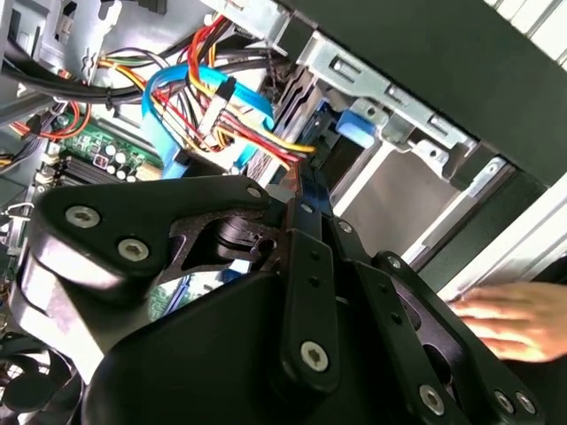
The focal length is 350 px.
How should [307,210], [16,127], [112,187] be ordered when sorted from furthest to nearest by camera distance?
[16,127] → [307,210] → [112,187]

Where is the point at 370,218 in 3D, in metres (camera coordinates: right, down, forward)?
(0.067, 0.006, 0.266)

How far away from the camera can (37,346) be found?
0.338 meters

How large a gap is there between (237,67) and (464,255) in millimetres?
165

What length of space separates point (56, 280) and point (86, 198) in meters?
0.018

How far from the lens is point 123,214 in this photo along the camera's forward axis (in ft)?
0.254

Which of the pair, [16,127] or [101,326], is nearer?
[101,326]

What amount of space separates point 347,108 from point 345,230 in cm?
5.5

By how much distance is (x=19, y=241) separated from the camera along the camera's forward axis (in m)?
0.318

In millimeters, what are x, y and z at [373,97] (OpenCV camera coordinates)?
(35, -44, 134)

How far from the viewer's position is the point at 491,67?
0.125m

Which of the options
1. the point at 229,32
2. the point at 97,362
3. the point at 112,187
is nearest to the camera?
the point at 97,362

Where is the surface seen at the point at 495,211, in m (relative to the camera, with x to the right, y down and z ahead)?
(0.095, 0.000, 0.155)

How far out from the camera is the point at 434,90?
12.9cm

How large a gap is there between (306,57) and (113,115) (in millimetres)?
223

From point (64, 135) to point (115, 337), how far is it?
25.5 centimetres

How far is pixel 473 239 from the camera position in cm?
16.3

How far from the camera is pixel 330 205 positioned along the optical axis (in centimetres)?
13.7

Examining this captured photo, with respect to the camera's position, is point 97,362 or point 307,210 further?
point 307,210

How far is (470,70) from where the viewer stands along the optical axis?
0.413 ft

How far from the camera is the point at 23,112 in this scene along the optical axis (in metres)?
0.223

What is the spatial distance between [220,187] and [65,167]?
253mm
